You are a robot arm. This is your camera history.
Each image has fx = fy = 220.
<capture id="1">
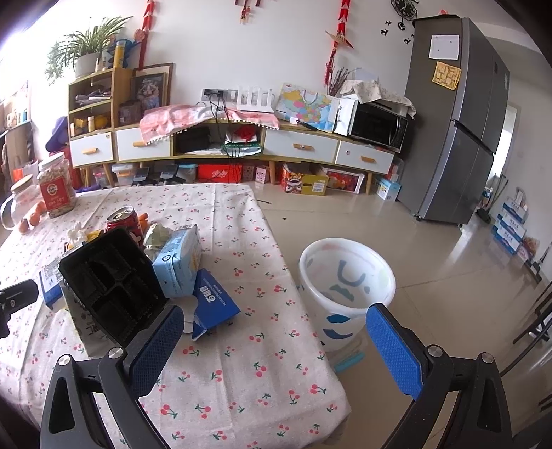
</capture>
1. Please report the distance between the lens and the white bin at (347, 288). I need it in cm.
48.4 centimeters.
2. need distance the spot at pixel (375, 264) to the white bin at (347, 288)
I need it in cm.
10.6 centimeters.
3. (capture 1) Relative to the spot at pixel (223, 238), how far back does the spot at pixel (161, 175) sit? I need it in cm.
73.8 centimeters.
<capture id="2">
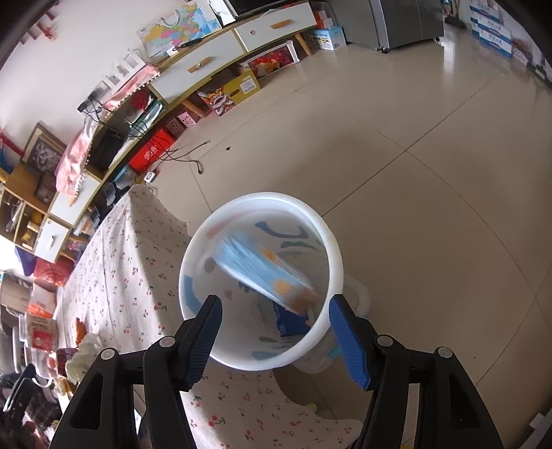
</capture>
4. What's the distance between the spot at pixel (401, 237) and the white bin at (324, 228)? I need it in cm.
35.6 centimeters.
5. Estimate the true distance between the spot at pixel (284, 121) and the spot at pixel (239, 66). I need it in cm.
56.1 centimeters.
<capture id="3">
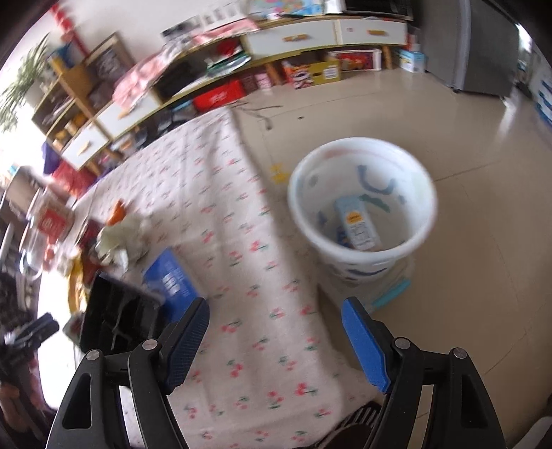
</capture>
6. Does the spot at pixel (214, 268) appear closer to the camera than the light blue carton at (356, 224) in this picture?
Yes.
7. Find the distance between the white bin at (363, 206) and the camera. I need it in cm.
36.7 centimeters.
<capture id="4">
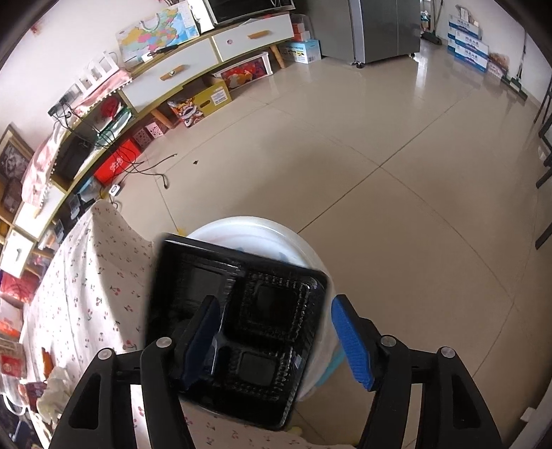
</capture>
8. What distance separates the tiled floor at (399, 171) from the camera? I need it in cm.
56.3 centimeters.
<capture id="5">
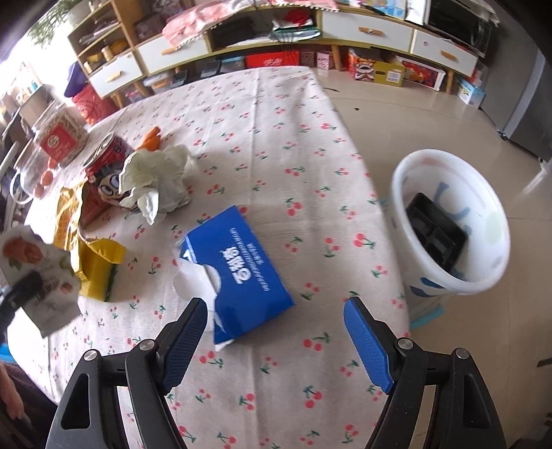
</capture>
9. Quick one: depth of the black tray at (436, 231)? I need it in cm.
27.4 centimeters.
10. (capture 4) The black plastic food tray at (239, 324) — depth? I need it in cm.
11.4 centimeters.
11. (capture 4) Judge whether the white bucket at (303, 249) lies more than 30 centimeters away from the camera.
No.
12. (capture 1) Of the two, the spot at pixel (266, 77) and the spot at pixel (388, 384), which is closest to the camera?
The spot at pixel (388, 384).
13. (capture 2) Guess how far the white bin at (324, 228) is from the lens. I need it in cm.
19.5 centimeters.
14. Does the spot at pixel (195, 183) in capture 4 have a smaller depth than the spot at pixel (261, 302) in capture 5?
No.
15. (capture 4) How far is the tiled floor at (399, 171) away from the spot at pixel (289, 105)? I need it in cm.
54.2 centimeters.
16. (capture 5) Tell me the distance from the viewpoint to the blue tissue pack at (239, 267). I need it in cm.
14.2 centimeters.
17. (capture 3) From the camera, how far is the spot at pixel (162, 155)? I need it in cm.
38.0 centimeters.
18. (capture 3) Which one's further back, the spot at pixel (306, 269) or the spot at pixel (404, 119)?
The spot at pixel (404, 119).
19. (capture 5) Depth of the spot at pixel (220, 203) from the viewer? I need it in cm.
19.6 centimeters.
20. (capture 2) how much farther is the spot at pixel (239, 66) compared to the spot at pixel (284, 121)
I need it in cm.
18.5 centimeters.
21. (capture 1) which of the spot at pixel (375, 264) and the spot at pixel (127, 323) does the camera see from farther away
The spot at pixel (375, 264).
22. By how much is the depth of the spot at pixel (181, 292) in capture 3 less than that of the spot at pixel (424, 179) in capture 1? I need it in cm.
109.3 centimeters.
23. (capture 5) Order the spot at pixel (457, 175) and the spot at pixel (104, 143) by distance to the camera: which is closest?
The spot at pixel (104, 143).
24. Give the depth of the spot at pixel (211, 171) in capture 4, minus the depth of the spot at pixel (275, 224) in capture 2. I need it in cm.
43.1 centimeters.
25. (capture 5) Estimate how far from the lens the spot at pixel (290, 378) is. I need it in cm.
12.2 centimeters.
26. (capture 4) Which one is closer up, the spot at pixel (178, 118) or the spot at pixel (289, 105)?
The spot at pixel (289, 105).
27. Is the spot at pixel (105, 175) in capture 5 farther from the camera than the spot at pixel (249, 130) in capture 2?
No.
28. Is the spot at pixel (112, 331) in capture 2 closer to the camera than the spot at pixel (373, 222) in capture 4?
Yes.
